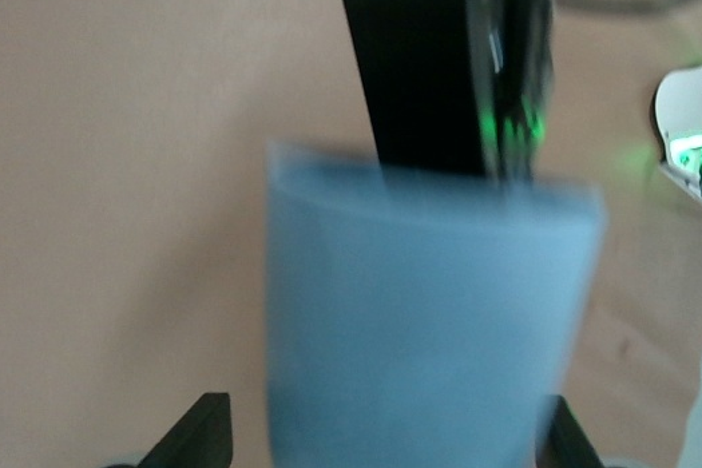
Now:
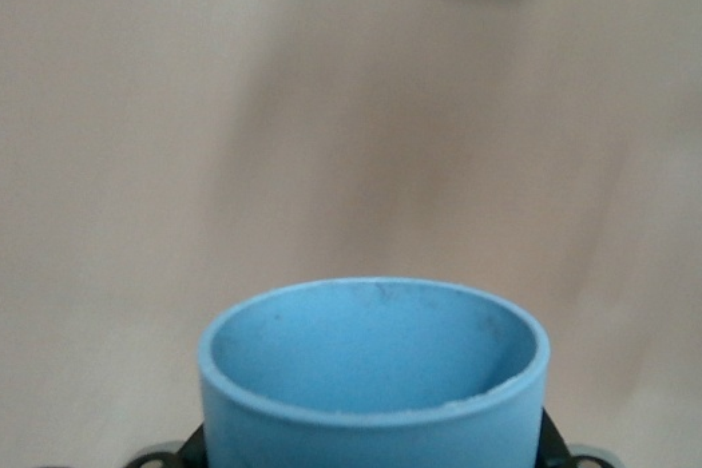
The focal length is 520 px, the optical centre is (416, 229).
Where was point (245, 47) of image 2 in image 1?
[190, 188]
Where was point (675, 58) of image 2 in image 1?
hidden
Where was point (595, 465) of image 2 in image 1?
on the gripper
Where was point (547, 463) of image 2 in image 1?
on the gripper
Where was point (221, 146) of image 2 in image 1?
[144, 272]
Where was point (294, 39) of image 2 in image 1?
[237, 188]
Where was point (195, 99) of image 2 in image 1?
[131, 226]
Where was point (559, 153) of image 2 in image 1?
hidden
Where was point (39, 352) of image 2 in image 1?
out of view
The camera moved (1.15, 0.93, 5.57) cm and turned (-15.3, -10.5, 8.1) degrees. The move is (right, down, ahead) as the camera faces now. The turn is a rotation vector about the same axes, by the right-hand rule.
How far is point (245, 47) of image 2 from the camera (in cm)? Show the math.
Same point in image 1: (190, 188)
Lens distortion: small
Without the rotation = (190, 188) rotated by (15.3, 10.5, -8.1) degrees = (275, 75)
Shift in x = 275 − 245 = 30 px
Pixels from centre = 275 − 416 = -141 px
Depth = (focal length × move right − pixels from centre × move ahead) / shift = (520 × 1.15 − (-141) × 5.57) / 30 = (598 − (-785.37)) / 30 = 1383.37 / 30 = 46.1 cm
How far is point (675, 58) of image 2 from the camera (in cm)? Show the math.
Same point in image 1: hidden, so can't triangulate
Depth ≈ 55.2 cm
